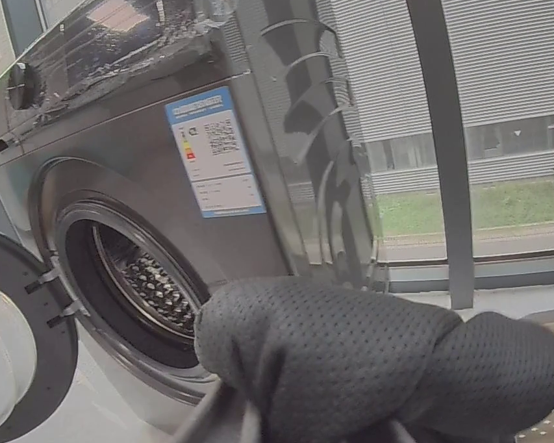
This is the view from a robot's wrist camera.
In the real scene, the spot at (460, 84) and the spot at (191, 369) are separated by 33 inches, point to point.
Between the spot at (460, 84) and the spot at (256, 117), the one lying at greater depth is the spot at (460, 84).
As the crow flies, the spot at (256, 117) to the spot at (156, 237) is 8 inches.
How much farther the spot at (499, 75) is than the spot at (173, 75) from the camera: 16 inches.
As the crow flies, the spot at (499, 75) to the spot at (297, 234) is 28 inches.
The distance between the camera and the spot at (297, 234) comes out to 12 inches.
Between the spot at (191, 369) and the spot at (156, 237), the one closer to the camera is the spot at (156, 237).
